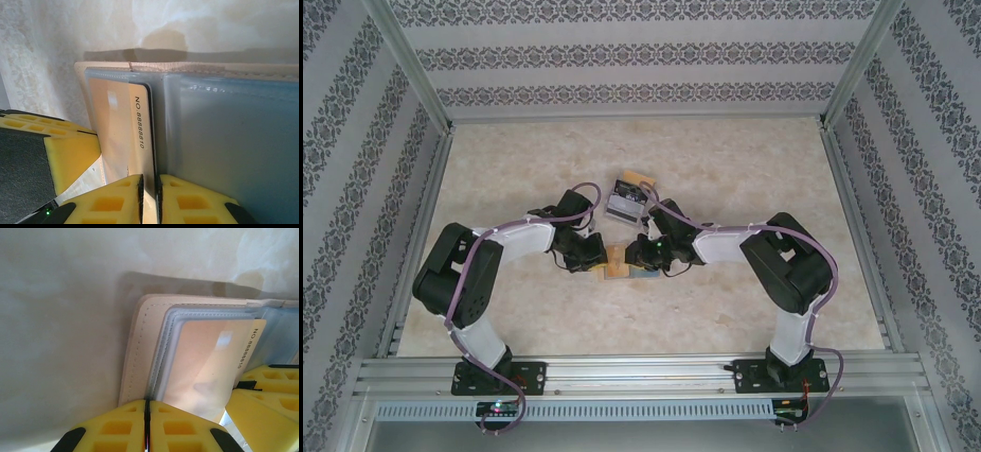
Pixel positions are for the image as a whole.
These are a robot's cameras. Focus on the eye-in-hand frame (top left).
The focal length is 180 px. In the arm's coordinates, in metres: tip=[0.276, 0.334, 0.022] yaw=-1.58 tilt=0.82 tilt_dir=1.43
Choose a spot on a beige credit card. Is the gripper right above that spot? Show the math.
Beige credit card: pixel (140, 126)
Where the gripper would land: (150, 183)
Offset right in the image: about -0.007 m
Offset up in the image: about 0.030 m
Image right, in the arm's axes = (cos(yaw), sin(yaw)) = (cos(-1.58), sin(-1.58)) = (-0.009, -1.000)
Image up, in the arm's axes = (-sin(yaw), cos(yaw)) = (1.000, -0.009)
Move = offset right * image right + offset up * image up = -0.007 * (-0.009, -1.000) + 0.030 * (1.000, -0.009) = (0.030, 0.007) m
Target = tip + move = (0.276, 0.334) + (0.030, 0.007) = (0.306, 0.341) m
Distance to move = sqrt(0.030^2 + 0.007^2) = 0.031 m
Lined up (within 0.02 m)? 0.031 >= 0.02, so no
